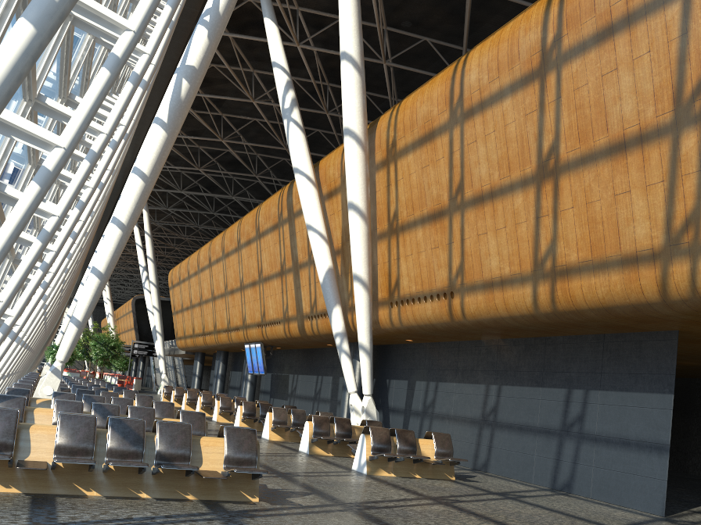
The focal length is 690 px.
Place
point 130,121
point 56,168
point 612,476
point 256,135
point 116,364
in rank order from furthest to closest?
point 116,364
point 256,135
point 612,476
point 130,121
point 56,168

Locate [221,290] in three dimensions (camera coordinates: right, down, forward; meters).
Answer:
(-5.97, 1.29, 31.86)

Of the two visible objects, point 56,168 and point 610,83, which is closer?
point 56,168

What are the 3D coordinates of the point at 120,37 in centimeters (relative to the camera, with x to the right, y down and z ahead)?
(-184, -179, 576)

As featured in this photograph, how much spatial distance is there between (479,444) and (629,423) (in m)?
4.45

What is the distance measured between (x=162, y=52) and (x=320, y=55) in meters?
24.5

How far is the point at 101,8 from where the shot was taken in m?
5.73

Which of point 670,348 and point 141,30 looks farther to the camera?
point 670,348

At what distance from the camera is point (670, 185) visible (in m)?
9.32

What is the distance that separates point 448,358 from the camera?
17.4 m

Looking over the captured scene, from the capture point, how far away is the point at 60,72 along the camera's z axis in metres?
9.62

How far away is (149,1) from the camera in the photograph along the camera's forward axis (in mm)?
5837

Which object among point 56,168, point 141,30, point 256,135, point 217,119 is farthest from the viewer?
point 256,135

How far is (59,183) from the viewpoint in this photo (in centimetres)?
1549

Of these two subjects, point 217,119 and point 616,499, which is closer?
point 616,499

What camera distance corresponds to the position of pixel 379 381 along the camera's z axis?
68.1 feet

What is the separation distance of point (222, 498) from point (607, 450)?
740cm

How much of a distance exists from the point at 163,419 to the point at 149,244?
36.9 m

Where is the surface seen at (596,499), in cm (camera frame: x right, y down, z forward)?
(443, 425, 1202)

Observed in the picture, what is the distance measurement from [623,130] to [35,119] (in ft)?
25.4

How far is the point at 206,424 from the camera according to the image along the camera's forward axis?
1114cm

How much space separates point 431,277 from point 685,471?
45.1 ft

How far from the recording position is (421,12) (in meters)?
30.8
